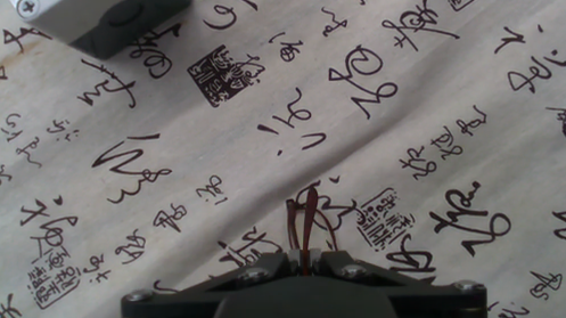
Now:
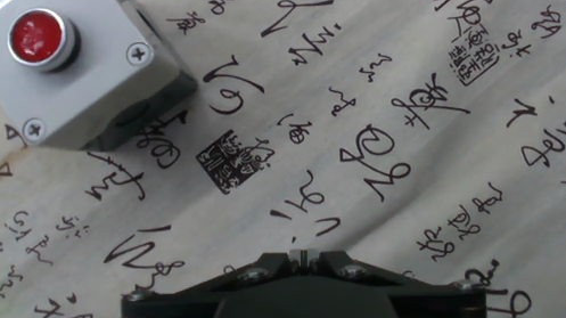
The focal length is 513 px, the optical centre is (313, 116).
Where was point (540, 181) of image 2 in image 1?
[525, 106]
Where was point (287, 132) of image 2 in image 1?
[278, 50]
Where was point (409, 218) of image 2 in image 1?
[393, 137]
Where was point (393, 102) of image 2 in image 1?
[384, 23]
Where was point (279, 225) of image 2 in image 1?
[266, 138]
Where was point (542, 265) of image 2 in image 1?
[523, 188]
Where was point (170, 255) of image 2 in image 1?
[157, 163]
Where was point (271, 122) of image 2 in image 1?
[263, 39]
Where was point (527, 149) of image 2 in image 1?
[514, 75]
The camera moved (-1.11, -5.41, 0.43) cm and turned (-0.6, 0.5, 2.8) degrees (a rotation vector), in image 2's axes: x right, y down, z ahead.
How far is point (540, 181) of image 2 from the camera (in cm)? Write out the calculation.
Match in image 1: (525, 106)
Lens distortion: small
With the camera's turn undone = (525, 106) rotated by (0.6, -0.5, -2.8) degrees = (519, 90)
Parallax in y = 90 - 181 = -91 px
Pixels from centre = 90 - 116 = -26 px
Depth = (focal length * move down - pixels from centre * move ahead) / parallax = (513 * (-5.41) - (-26) * 0.43) / (-91) = (-2775.33 - (-11.18)) / (-91) = -2764.15 / (-91) = 30.4 cm
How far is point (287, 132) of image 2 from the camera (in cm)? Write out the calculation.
Match in image 1: (278, 50)
Lens distortion: small
With the camera's turn undone = (278, 50) rotated by (0.6, -0.5, -2.8) degrees = (270, 46)
Parallax in y = 46 - 132 = -86 px
Pixels from centre = 46 - 116 = -70 px
Depth = (focal length * move down - pixels from centre * move ahead) / parallax = (513 * (-5.41) - (-70) * 0.43) / (-86) = (-2775.33 - (-30.1)) / (-86) = -2745.23 / (-86) = 31.9 cm
